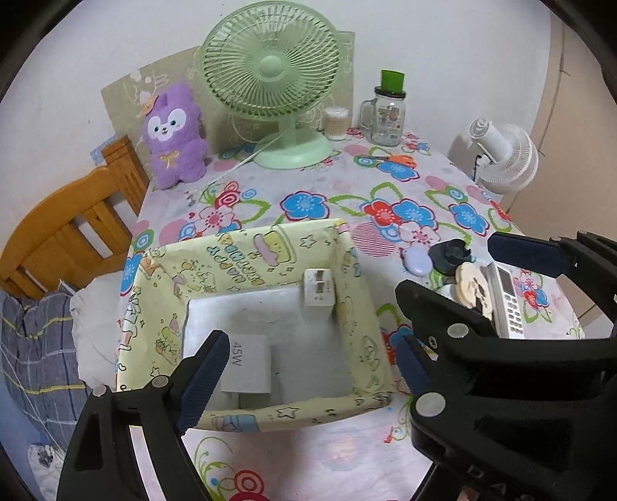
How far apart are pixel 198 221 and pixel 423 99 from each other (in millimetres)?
710

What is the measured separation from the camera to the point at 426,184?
394 millimetres

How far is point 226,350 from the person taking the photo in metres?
0.108

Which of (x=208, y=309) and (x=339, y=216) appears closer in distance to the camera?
(x=208, y=309)

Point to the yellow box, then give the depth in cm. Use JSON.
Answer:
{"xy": [349, 265], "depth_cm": 17.8}

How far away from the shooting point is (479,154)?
1.917 feet

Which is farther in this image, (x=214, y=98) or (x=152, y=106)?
(x=152, y=106)

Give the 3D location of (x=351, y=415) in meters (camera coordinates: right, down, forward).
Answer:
(0.023, 0.082, 0.115)

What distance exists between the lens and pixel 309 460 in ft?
0.546

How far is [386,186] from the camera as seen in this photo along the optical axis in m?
0.385

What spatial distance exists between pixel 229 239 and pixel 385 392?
0.168 m

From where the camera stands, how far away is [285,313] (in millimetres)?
248

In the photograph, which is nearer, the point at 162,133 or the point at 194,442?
the point at 194,442

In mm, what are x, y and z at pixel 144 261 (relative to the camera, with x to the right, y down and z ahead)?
(-156, -7, 182)

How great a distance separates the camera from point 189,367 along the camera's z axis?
79 mm

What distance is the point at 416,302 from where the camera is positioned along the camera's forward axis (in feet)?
0.287

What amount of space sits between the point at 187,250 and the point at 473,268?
324 millimetres

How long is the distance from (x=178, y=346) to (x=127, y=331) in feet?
0.239
